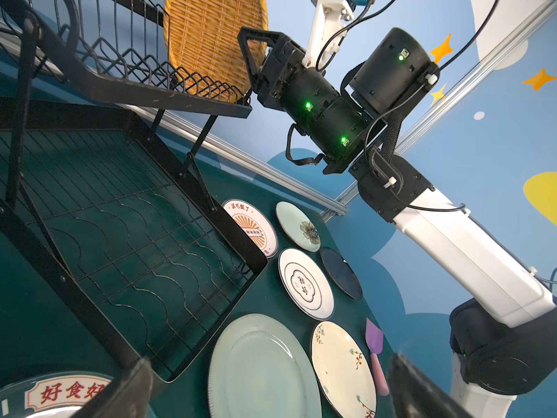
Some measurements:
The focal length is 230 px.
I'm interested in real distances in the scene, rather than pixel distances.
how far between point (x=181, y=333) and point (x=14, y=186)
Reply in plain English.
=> The estimated distance from point (x=14, y=186) to point (x=181, y=333) is 24.4 cm.
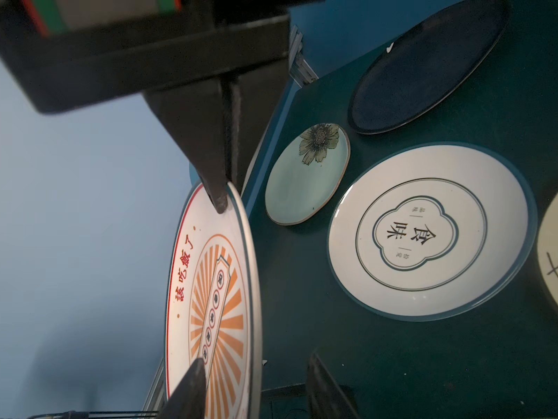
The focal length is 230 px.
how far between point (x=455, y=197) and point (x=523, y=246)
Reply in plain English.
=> The estimated distance from point (x=523, y=246) to point (x=455, y=197) is 7.2 cm.
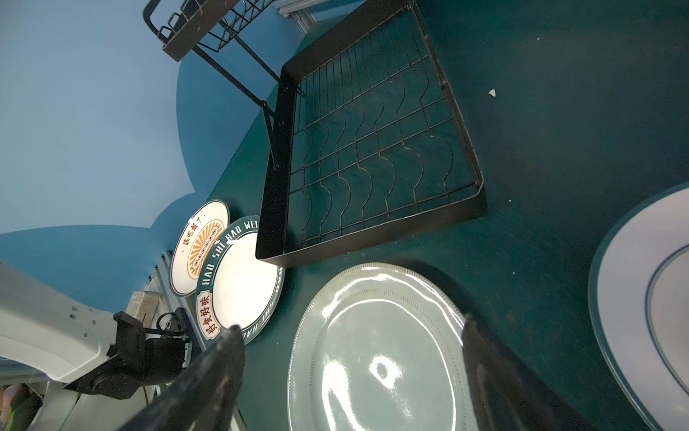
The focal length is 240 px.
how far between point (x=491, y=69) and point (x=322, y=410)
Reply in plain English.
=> The estimated distance from point (x=322, y=410) to point (x=491, y=69) is 44.2 cm.
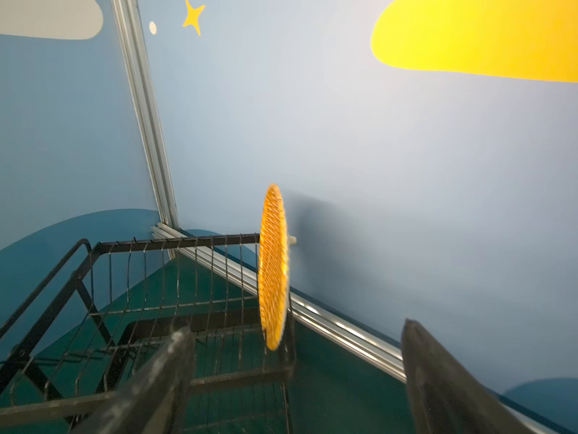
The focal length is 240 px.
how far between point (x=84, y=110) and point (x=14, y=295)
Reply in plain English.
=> The estimated distance from point (x=14, y=295) to point (x=84, y=110) is 34.4 cm.
